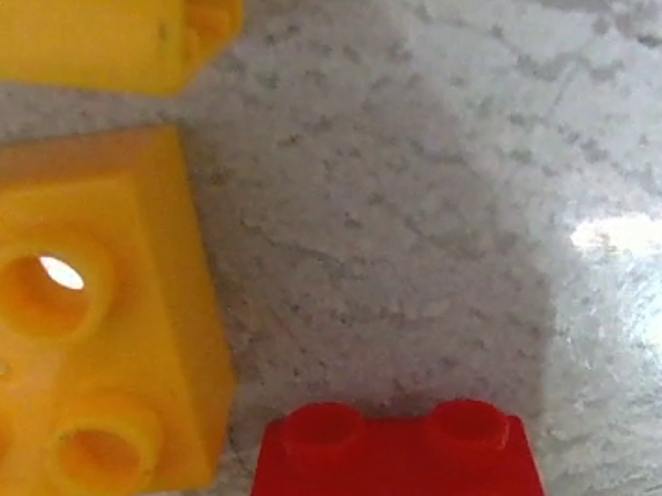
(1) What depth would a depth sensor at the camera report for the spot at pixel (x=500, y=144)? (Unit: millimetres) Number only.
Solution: 76
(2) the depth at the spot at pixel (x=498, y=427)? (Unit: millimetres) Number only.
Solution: 80
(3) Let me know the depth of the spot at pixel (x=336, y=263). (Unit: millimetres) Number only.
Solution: 82
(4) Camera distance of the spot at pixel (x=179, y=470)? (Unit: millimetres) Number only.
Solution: 69
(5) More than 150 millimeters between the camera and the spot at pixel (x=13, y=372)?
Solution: no
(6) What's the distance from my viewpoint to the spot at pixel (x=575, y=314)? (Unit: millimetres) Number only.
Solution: 84
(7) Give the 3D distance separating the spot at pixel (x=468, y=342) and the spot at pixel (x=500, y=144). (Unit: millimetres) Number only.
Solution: 24
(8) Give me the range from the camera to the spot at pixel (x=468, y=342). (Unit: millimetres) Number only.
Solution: 85
